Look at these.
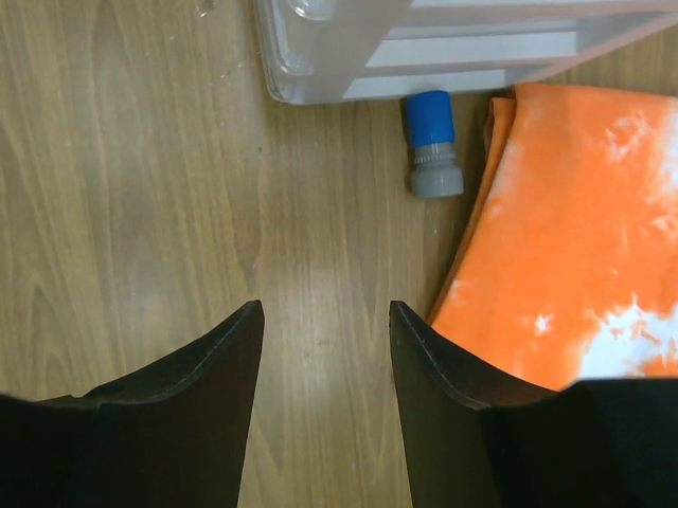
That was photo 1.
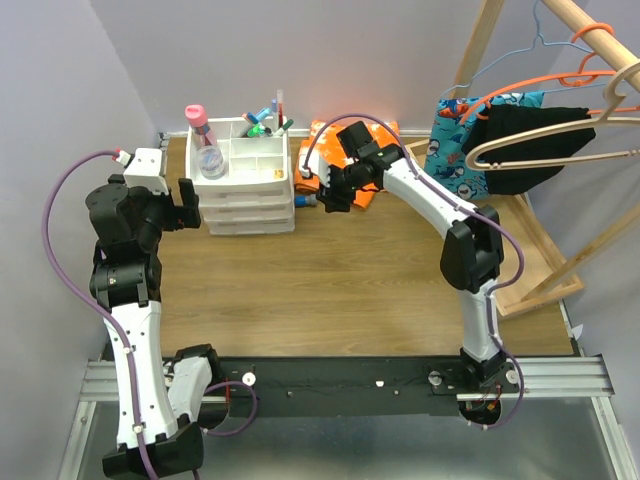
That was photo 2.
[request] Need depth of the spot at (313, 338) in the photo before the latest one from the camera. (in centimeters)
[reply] approx. 28.9cm
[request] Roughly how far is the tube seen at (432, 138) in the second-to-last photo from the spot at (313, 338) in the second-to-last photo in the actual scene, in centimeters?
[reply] approx. 15.3cm
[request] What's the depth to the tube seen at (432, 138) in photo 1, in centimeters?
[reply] approx. 25.3cm
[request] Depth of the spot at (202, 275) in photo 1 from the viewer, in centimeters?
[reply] approx. 27.0cm
